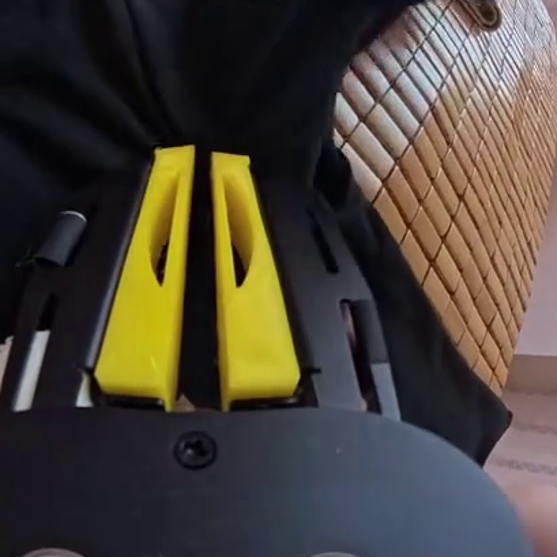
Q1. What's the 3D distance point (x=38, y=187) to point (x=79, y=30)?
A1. Around 8.5 centimetres

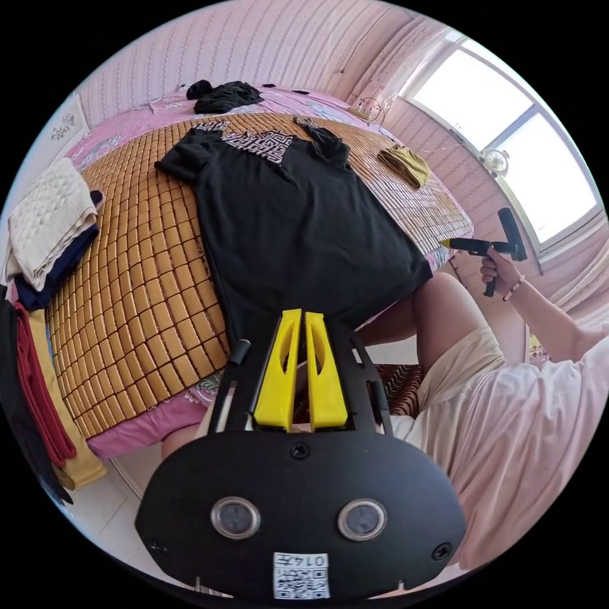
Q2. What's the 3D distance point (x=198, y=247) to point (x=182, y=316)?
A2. Around 13.5 centimetres

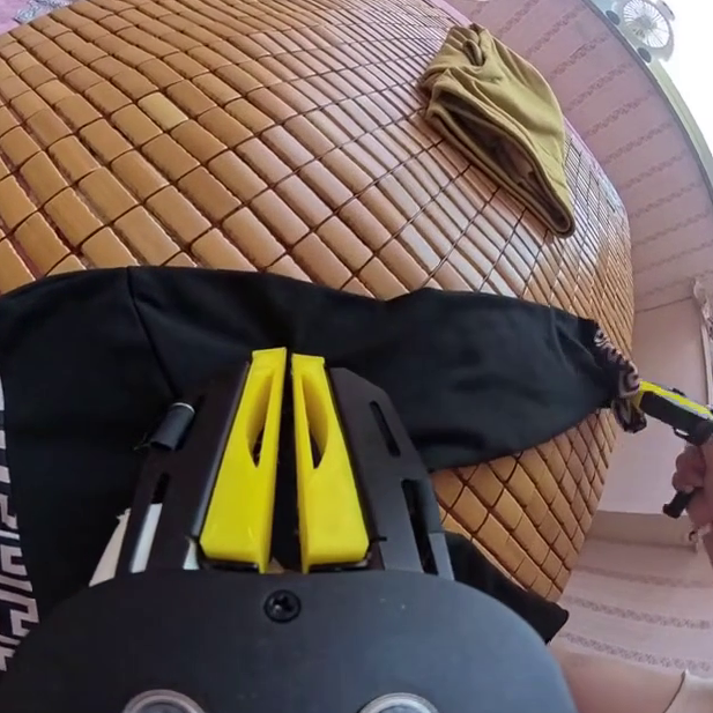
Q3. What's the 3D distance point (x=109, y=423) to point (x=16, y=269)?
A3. Around 12.1 centimetres

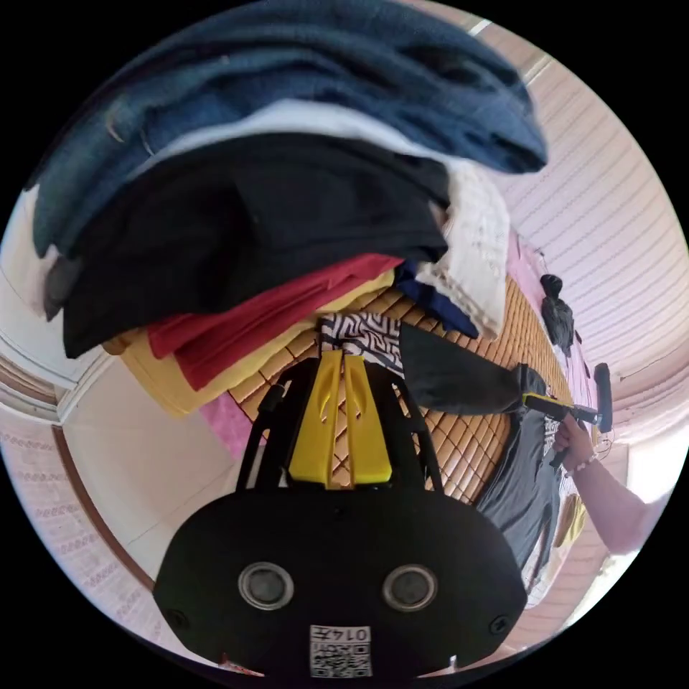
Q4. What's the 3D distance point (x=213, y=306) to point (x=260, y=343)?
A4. Around 7.5 centimetres

